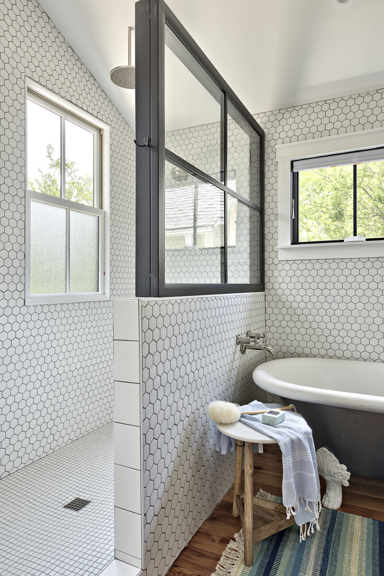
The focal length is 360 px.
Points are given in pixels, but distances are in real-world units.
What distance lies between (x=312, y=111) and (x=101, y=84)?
1.72 metres

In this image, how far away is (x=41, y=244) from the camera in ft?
8.19

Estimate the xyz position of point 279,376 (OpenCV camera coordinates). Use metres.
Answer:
(0.60, 0.61, 2.51)

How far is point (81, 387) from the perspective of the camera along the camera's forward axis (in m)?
2.81

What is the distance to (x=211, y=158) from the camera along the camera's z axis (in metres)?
2.05

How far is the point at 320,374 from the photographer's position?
2672mm

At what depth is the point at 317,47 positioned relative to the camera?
92.7 inches

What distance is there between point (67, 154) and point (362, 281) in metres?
2.42

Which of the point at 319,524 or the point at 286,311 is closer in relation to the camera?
the point at 319,524

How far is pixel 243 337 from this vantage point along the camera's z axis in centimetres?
234

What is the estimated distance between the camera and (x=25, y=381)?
7.70 ft

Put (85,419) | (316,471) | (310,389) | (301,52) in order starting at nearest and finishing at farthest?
(316,471) → (310,389) → (301,52) → (85,419)

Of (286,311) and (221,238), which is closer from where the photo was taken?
(221,238)

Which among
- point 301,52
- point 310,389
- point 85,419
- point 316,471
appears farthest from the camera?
point 85,419

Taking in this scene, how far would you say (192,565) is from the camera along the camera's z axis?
5.02 ft

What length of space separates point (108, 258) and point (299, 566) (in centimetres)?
239

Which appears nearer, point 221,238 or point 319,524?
point 319,524

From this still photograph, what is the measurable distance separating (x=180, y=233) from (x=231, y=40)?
5.08 ft

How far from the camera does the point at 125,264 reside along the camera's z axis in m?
3.32

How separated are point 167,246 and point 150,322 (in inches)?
14.7

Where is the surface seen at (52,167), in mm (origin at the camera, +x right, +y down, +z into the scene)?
(-1008, -868, 2598)

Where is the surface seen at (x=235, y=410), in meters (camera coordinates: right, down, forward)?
(0.20, 0.56, 1.68)

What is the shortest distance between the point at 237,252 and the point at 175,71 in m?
1.18
